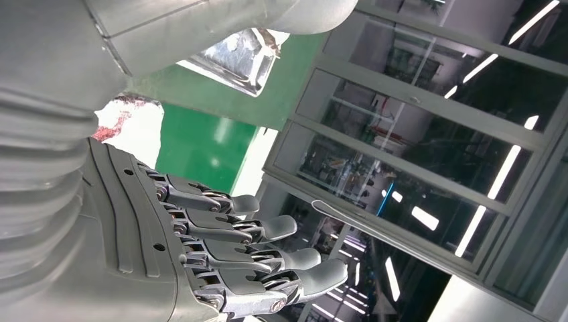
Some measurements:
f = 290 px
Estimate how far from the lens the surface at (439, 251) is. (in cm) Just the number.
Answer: 251.5
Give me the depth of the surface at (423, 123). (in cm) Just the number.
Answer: 271.9
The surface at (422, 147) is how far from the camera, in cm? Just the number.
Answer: 271.9
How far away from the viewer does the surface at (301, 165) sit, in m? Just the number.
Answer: 2.982
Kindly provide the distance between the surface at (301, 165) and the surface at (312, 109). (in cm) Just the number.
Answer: 59.6
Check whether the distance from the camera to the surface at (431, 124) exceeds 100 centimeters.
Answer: Yes.
